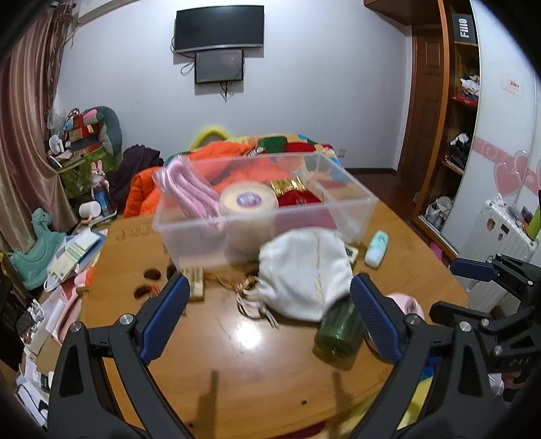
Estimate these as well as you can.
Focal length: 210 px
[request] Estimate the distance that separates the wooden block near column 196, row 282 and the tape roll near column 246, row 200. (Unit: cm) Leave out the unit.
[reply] 10.7
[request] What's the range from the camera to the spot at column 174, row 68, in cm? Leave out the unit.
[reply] 125.5
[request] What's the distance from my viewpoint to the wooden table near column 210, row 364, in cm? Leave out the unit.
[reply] 14.5
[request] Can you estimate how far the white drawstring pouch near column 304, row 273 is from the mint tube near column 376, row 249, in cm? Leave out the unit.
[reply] 12.7
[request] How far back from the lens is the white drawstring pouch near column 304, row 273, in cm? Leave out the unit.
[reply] 19.6
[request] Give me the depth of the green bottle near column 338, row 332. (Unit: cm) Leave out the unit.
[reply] 14.1
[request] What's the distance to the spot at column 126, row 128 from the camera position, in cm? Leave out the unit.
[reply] 140.3
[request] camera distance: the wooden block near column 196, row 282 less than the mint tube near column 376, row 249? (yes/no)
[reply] yes
